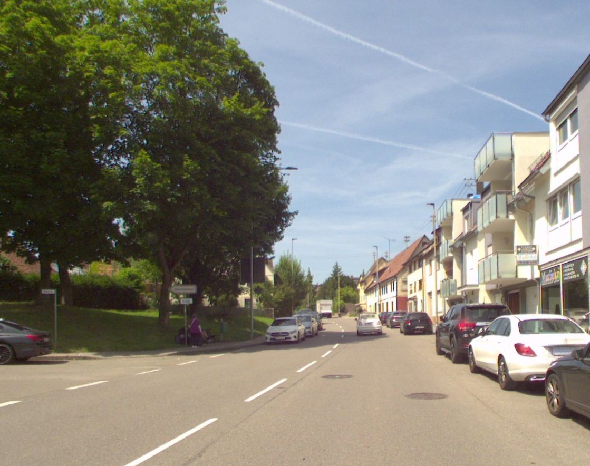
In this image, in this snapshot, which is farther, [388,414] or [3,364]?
[3,364]

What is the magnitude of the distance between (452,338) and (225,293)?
30.0 meters

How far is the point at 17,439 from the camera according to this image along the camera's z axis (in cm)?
666

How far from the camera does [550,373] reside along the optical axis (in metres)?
7.10

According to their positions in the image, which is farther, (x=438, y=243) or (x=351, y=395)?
(x=438, y=243)

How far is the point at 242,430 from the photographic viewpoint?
6746 mm

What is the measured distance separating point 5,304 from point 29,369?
12.2 metres

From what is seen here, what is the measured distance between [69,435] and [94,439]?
1.45ft

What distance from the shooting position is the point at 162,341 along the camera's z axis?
24637 millimetres

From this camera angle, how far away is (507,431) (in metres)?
5.95

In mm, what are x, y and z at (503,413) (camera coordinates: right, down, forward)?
(3148, 2657, 7097)

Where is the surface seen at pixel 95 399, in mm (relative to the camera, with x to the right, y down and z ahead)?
(-3711, 3121, 9828)

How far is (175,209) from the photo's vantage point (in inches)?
1051

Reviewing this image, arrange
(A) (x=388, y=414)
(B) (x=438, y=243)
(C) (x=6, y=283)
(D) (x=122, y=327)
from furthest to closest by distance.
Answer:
(B) (x=438, y=243)
(C) (x=6, y=283)
(D) (x=122, y=327)
(A) (x=388, y=414)

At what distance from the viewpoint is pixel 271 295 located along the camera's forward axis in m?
58.2

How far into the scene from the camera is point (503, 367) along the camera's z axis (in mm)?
9291

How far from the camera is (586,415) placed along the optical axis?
5730 mm

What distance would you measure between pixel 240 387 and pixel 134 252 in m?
16.1

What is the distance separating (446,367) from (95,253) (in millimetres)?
18441

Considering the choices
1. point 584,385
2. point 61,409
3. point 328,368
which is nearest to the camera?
point 584,385

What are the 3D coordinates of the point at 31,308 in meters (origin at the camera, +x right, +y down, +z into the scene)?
(-12.71, 3.81, 26.64)

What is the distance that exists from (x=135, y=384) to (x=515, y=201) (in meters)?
17.9
